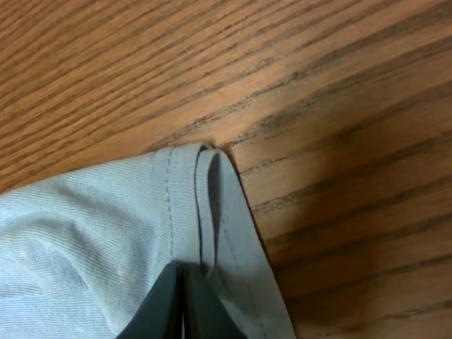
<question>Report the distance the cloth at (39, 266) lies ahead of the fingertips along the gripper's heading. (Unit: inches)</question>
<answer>Around 0.7 inches forward.</answer>
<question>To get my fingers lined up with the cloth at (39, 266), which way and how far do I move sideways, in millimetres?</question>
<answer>Estimate: 54 millimetres to the left.</answer>
